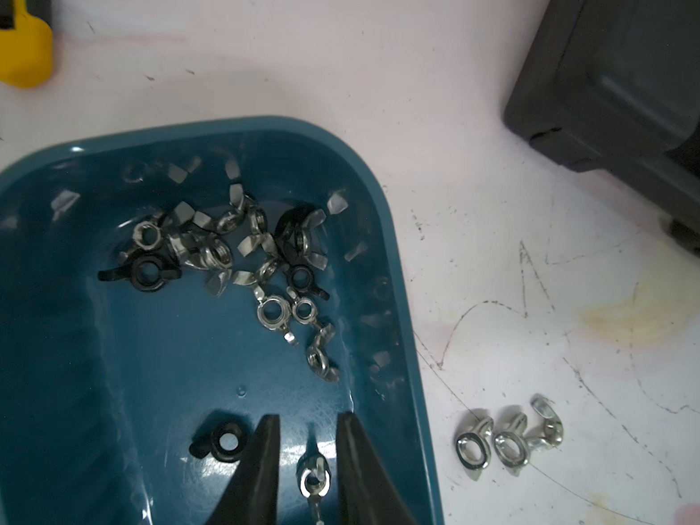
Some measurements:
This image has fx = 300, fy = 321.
To drag the lone black wing nut @ x=226, y=440 toward the middle of the image, which side of it do you hold, right or left?
Answer:
right
A puck slides from the lone black wing nut @ x=226, y=440 horizontally toward the left border of the image. Will it go over the image's central vertical line?
Answer:
no
